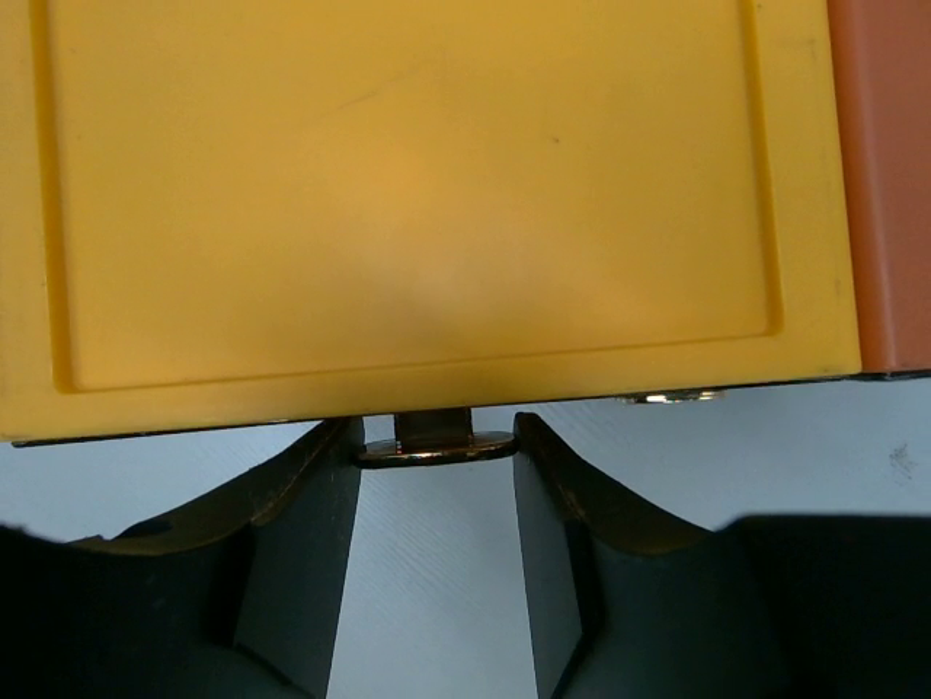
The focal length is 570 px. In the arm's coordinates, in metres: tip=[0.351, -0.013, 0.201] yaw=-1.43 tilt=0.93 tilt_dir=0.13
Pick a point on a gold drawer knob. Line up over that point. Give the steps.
Gold drawer knob: at (438, 447)
Going straight down, the gripper lands at: (439, 423)
Error right in the picture ≈ 0.000 m
Error up in the picture ≈ -0.004 m
Picture right, in the arm's axes = (cos(yaw), sin(yaw)) = (cos(-1.43), sin(-1.43)) = (0.140, -0.990)
Picture up, in the arm's axes = (-sin(yaw), cos(yaw)) = (0.990, 0.140)
Move = error right × picture right + error up × picture up = 0.000 × (0.140, -0.990) + (-0.004) × (0.990, 0.140) = (-0.004, -0.001) m
Goal = tip + move = (0.351, -0.013) + (-0.004, -0.001) = (0.347, -0.014) m
Distance to move = √((-0.004)² + (-0.001)²) = 0.004 m
Lined up already (within 0.02 m)? 0.004 < 0.02, so yes
